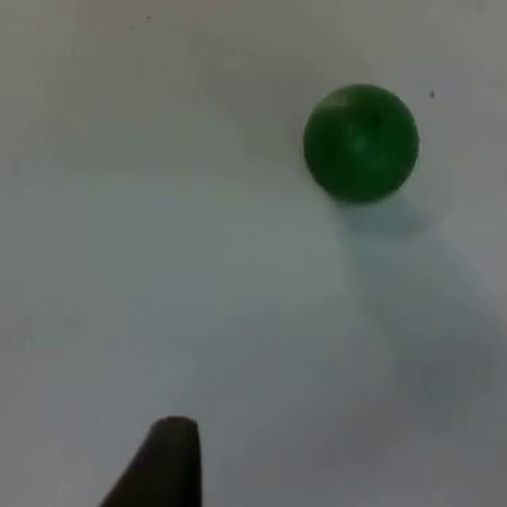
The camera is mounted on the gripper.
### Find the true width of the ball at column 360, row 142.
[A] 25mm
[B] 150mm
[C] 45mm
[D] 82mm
[C]

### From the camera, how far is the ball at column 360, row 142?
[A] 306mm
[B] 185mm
[A]

